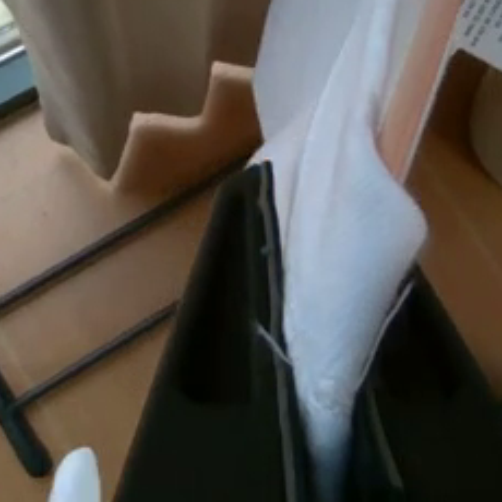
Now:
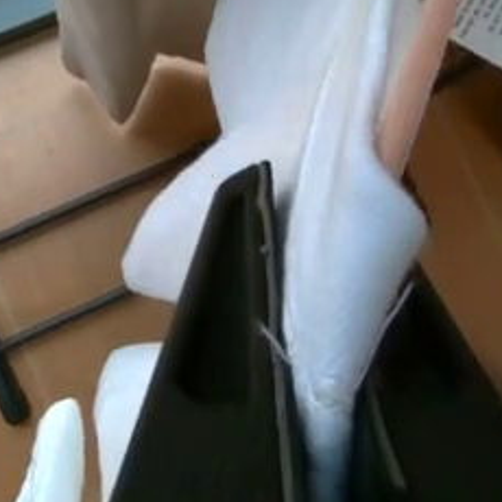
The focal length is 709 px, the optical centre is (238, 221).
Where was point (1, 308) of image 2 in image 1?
[13, 368]
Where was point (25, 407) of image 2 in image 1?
[46, 459]
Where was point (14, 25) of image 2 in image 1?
[0, 102]
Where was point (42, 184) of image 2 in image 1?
[40, 245]
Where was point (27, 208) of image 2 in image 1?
[28, 269]
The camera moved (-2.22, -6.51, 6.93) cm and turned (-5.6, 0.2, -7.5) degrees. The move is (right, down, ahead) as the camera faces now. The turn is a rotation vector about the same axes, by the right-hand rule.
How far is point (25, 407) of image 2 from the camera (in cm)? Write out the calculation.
Same point in image 1: (46, 459)
Lens distortion: small
With the camera's turn undone = (46, 459) rotated by (5.6, -0.2, 7.5) degrees = (24, 358)
Disparity in y = 358 − 407 = -49 px
Pixels from centre = 358 − 221 = 137 px
Depth = (focal length × move down − pixels from centre × move ahead) ÷ disparity = (709 × (-6.51) − 137 × 6.93) ÷ (-49) = (-4615.59 − 949.41) ÷ (-49) = -5565 ÷ (-49) = 113.6 cm
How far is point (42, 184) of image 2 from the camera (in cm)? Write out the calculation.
Same point in image 1: (40, 245)
Lens distortion: small
With the camera's turn undone = (40, 245) rotated by (5.6, -0.2, 7.5) degrees = (40, 149)
Disparity in y = 149 − 184 = -35 px
Pixels from centre = 149 − 221 = -72 px
Depth = (focal length × move down − pixels from centre × move ahead) ÷ disparity = (709 × (-6.51) − (-72) × 6.93) ÷ (-35) = (-4615.59 − (-498.96)) ÷ (-35) = -4116.63 ÷ (-35) = 117.6 cm
